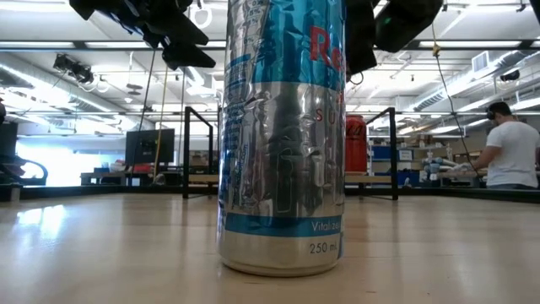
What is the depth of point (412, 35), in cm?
33.4
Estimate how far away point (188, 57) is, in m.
0.455
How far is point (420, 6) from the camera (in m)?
0.308
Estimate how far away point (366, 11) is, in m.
0.272
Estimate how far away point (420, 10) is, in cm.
31.1
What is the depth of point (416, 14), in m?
0.311
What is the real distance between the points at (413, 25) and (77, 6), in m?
0.466
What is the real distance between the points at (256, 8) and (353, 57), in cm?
15.1
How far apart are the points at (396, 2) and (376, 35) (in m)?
0.052
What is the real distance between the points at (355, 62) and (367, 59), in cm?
1.5
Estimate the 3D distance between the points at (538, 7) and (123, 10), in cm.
59.6
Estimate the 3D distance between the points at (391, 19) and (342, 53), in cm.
6.6
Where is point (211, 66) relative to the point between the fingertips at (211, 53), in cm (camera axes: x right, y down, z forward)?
-0.7, 1.0, 3.1
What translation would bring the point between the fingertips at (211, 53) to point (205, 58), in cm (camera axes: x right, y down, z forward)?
-1.7, -0.3, 3.2
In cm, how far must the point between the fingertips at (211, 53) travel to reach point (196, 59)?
4.6
